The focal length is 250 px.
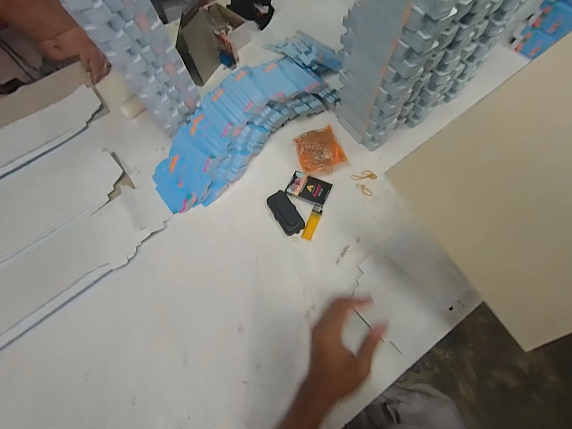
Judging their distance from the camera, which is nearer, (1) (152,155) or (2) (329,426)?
(2) (329,426)

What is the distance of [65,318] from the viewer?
52.1 centimetres

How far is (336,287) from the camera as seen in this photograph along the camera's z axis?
1.656 feet

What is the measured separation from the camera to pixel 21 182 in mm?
654

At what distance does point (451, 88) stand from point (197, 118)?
637mm

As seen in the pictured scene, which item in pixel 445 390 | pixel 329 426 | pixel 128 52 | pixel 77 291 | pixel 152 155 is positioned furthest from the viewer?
pixel 445 390

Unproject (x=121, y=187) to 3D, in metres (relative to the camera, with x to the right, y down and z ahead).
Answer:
(-0.395, -0.066, 0.595)

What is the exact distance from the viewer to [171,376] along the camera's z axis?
475 millimetres

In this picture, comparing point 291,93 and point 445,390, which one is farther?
point 445,390

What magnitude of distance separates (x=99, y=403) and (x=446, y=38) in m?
0.902

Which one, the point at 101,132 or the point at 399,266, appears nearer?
the point at 399,266

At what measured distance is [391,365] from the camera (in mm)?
445

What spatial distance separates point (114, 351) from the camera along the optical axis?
49.3 centimetres

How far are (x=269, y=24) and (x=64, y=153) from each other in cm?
73.9

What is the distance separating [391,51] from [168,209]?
0.553m

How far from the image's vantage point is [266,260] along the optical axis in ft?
1.782

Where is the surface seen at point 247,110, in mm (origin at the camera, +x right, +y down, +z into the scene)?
(-92, -252, 599)

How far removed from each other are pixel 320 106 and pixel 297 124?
2.98 inches

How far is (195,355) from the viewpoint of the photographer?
48.1 centimetres

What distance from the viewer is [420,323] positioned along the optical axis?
465mm

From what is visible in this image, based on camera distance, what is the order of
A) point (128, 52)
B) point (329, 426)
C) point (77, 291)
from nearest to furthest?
point (329, 426)
point (128, 52)
point (77, 291)

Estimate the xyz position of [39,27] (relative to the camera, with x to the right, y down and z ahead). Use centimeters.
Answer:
(-74.5, -56.7, 75.0)

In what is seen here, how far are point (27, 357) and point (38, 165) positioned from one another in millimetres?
469
